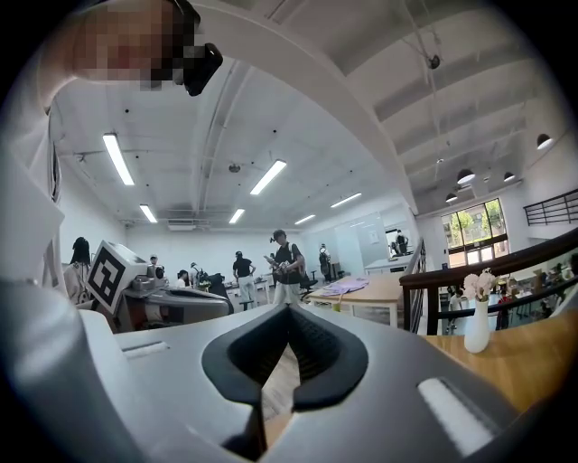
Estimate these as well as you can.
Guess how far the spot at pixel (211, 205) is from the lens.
458 centimeters
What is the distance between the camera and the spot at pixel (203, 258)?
461 centimeters
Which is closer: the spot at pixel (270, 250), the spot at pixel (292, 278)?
the spot at pixel (292, 278)
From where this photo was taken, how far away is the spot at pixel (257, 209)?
575 centimeters
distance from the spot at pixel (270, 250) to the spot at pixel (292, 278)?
416 centimeters
